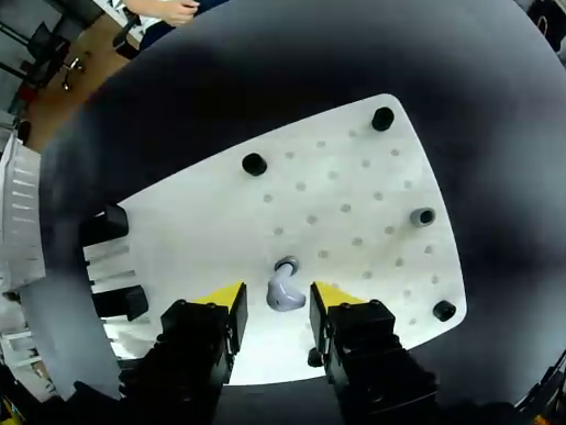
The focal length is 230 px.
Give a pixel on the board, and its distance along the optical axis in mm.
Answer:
(365, 198), 124 mm

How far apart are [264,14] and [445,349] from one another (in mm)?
308

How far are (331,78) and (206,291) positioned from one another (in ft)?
0.542

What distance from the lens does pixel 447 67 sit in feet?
0.396

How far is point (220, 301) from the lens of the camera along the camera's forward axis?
0.293ft

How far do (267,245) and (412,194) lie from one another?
0.293ft

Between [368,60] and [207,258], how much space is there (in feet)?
0.579

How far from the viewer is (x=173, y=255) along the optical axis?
0.145 metres

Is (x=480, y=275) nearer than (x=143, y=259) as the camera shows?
Yes

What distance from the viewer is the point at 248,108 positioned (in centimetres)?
14.8

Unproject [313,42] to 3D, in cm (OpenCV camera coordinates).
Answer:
(2.3, -13.0, 14.3)

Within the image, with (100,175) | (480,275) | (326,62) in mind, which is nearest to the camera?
(480,275)

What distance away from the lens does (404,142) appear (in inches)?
4.78

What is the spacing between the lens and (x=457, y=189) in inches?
4.62

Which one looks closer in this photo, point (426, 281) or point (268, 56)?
point (426, 281)

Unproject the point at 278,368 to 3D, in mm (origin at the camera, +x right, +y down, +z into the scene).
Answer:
(-3, 102, 127)

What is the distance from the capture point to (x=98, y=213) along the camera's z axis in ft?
0.575

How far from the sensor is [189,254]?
14.3cm
